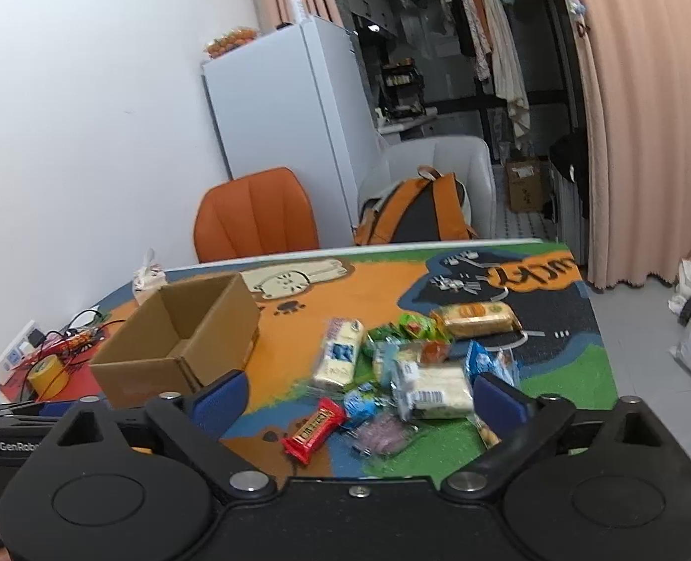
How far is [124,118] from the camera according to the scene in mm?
1031

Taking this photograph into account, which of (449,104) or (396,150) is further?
(449,104)

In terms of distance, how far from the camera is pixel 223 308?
438 mm

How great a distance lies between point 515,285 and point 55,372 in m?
0.796

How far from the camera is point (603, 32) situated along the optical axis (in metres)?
1.026

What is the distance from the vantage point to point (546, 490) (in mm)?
48

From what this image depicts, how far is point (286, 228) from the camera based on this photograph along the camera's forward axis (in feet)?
4.485

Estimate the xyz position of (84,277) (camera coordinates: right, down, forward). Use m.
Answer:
(-0.786, -0.013, 0.927)

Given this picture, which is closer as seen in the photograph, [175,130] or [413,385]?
[413,385]

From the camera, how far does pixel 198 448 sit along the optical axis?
0.065m

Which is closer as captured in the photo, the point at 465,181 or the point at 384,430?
the point at 384,430

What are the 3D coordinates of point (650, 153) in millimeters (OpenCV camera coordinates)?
(1362, -582, 1185)

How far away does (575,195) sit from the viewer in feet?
5.162

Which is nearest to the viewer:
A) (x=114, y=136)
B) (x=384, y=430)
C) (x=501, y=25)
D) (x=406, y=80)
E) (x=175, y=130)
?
(x=384, y=430)

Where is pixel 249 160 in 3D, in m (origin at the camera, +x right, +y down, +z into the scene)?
(-0.394, -0.489, 1.438)

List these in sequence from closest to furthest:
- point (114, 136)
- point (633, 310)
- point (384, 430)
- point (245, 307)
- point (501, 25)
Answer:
point (384, 430)
point (245, 307)
point (114, 136)
point (633, 310)
point (501, 25)

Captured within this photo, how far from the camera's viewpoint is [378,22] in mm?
2213

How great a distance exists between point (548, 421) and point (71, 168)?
1.242 metres

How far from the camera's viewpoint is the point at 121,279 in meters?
1.051

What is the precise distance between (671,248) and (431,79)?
253.8cm

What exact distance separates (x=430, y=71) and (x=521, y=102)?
1.164 meters

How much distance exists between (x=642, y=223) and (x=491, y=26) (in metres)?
1.658

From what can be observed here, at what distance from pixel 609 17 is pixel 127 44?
6.355 feet
